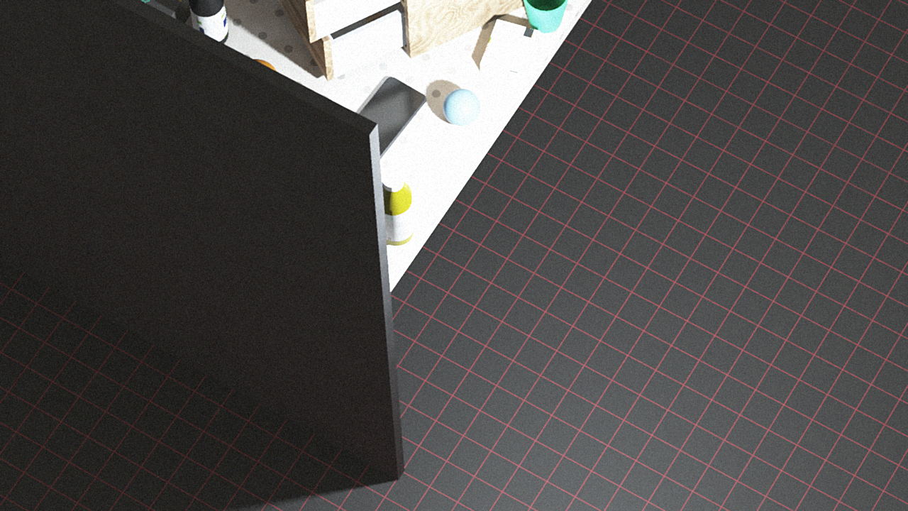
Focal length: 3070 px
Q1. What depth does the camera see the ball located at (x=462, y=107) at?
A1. 455 cm

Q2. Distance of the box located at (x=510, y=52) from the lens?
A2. 462 cm

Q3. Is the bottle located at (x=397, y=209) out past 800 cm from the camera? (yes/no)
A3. no

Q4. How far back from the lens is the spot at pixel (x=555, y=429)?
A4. 505 cm

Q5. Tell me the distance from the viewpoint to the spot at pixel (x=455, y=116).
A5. 455 cm

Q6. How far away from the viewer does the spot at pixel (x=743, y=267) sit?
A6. 519 cm

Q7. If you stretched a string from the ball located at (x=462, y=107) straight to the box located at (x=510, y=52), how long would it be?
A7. 13 cm

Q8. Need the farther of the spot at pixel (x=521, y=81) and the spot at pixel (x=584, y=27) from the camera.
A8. the spot at pixel (x=584, y=27)

